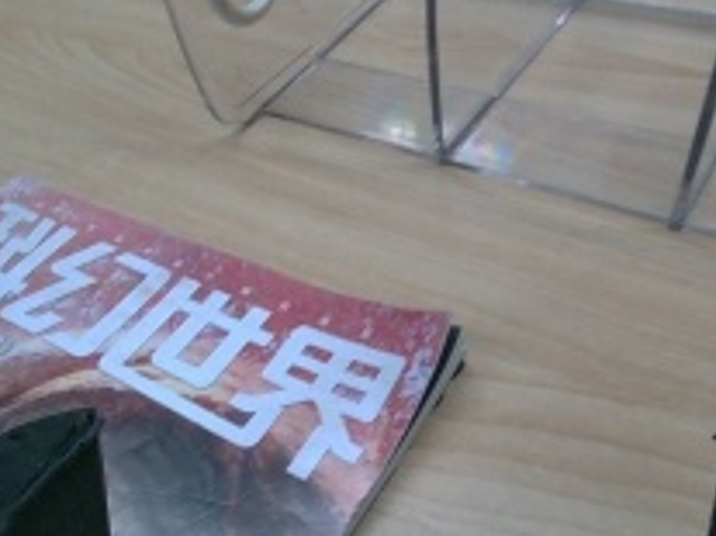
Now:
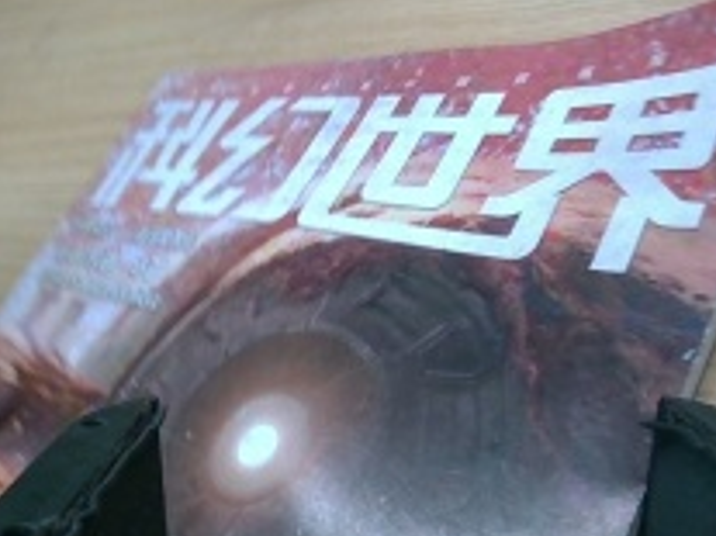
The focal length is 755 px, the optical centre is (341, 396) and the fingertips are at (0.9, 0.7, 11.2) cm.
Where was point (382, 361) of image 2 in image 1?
[133, 498]
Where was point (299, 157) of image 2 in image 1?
[112, 306]
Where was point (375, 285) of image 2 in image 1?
[143, 437]
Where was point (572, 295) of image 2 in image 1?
[269, 486]
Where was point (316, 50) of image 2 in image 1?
[149, 206]
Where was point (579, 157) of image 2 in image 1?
[302, 384]
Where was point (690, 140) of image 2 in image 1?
[367, 400]
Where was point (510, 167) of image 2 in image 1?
[258, 374]
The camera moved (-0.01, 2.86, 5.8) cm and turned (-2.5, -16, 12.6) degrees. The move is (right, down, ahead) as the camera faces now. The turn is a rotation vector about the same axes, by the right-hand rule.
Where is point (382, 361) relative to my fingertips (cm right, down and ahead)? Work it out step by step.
In image 1: (133, 498)
Lens distortion: small
Corrected for the turn = (133, 498) rotated by (2.5, 16, -12.6) degrees = (370, 481)
Disparity in y = 481 - 361 = 120 px
Pixels from centre = 481 - 396 = 85 px
Depth = (focal length * move down - pixels from centre * move ahead) / disparity = (755 * 2.86 - 85 * 5.8) / 120 = (2159.3 - 493) / 120 = 1666.3 / 120 = 13.9 cm
Right of the camera = (x - centre x) * depth / focal length = (382 - 341) * 13.9 / 755 = 0.8 cm
Down from the camera = (y - centre y) * depth / focal length = (361 - 396) * 13.9 / 755 = -0.6 cm
Offset = (right, down, depth) - fingertips = (0.8, -0.6, 13.9) - (0.9, 0.7, 11.2) = (-0.1, -1.3, 2.7) cm
Between the fingers? no
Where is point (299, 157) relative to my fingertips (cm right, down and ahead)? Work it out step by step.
In image 1: (112, 306)
Lens distortion: small
Corrected for the turn = (112, 306) rotated by (2.5, 16, -12.6) degrees = (310, 305)
Disparity in y = 305 - 157 = 148 px
Pixels from centre = 305 - 396 = -91 px
Depth = (focal length * move down - pixels from centre * move ahead) / disparity = (755 * 2.86 - (-91) * 5.8) / 148 = (2159.3 - (-527.8)) / 148 = 2687.1 / 148 = 18.2 cm
Right of the camera = (x - centre x) * depth / focal length = (299 - 341) * 18.2 / 755 = -1.0 cm
Down from the camera = (y - centre y) * depth / focal length = (157 - 396) * 18.2 / 755 = -5.8 cm
Offset = (right, down, depth) - fingertips = (-1.0, -5.8, 18.2) - (0.9, 0.7, 11.2) = (-1.9, -6.5, 7.0) cm
Between the fingers? no
